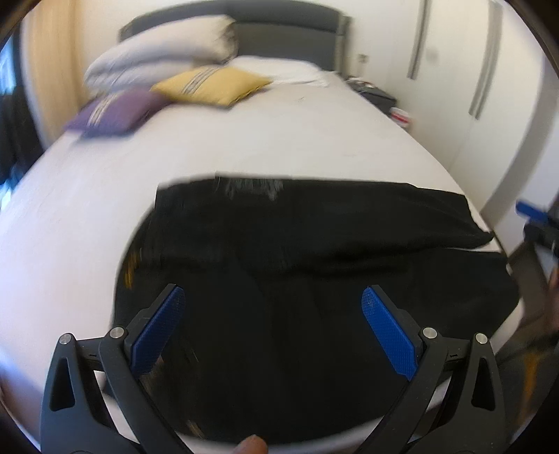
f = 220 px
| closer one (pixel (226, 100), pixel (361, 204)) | pixel (361, 204) |
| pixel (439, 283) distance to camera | 274 mm |
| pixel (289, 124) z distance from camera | 574 mm |
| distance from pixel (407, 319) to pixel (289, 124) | 606 mm |
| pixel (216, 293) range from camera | 233 mm |
